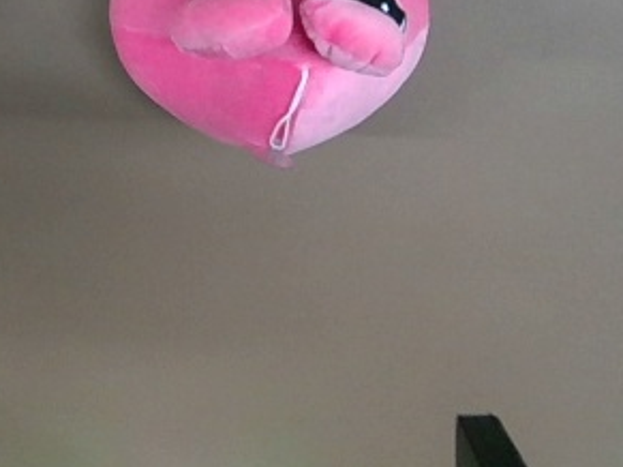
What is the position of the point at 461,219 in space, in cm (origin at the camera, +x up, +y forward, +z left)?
(1.2, 62.7, -11.1)

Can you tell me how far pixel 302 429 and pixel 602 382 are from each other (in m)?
0.24

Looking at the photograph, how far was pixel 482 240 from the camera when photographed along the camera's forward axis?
63.6cm

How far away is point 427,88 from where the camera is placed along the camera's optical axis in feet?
1.90

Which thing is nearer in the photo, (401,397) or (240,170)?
(240,170)

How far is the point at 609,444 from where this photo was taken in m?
0.72

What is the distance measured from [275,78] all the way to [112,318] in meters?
0.31

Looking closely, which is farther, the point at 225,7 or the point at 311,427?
the point at 311,427

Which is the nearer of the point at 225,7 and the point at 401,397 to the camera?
the point at 225,7

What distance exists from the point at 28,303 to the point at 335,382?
251 mm

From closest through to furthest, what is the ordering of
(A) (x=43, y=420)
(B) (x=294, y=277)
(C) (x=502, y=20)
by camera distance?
(C) (x=502, y=20) < (B) (x=294, y=277) < (A) (x=43, y=420)

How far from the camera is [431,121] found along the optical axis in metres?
0.59

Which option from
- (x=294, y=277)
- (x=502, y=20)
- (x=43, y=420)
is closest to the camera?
(x=502, y=20)

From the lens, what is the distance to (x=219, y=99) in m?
0.45

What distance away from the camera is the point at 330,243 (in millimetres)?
632

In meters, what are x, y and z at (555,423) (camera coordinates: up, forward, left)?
(-0.153, 0.713, -0.199)

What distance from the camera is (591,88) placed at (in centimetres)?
58.4

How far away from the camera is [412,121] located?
0.59 metres

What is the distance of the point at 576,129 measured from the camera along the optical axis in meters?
0.60

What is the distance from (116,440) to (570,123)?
1.454 feet

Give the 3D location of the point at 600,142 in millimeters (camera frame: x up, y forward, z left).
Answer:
(66, 603, -207)

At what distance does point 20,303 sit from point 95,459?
0.521 ft

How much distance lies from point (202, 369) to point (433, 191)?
0.23 metres
